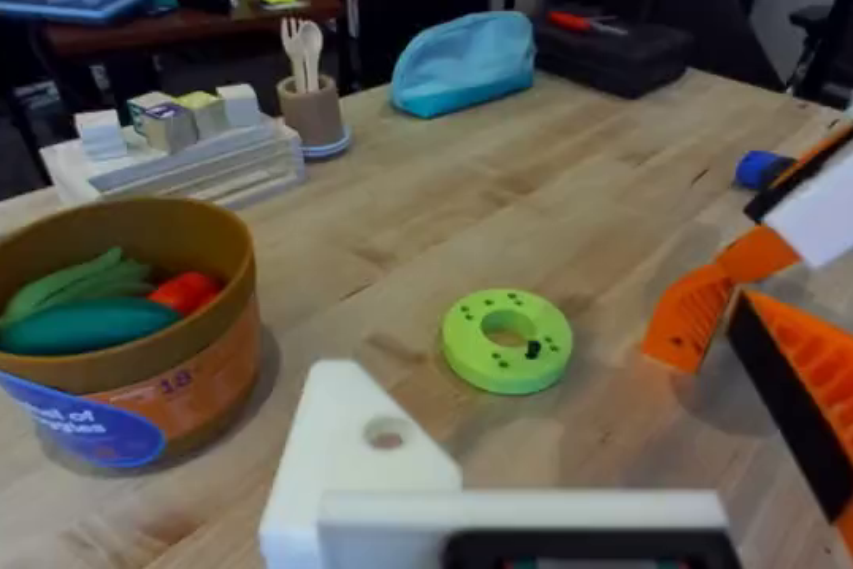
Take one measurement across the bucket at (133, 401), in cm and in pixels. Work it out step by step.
Actual span: about 15.2 cm
Edge pixels: (97, 205), (120, 467)
Apparent span = sqrt((120 - 97)^2 + (467 - 205)^2) = 263 px
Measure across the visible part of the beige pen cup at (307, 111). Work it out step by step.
Actual span: about 5.6 cm
Edge pixels: (284, 115), (339, 106)
Apparent span = sqrt((339 - 284)^2 + (115 - 106)^2) = 56 px
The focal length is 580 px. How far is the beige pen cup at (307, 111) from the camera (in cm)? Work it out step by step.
Distance from the camera = focal length * actual span / apparent span = 580 * 5.6 / 56 = 58.0 cm
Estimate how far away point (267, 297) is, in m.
0.431
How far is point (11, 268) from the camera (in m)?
0.310
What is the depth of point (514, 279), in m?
0.465
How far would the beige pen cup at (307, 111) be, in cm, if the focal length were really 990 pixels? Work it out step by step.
Distance from the camera = focal length * actual span / apparent span = 990 * 5.6 / 56 = 99.0 cm
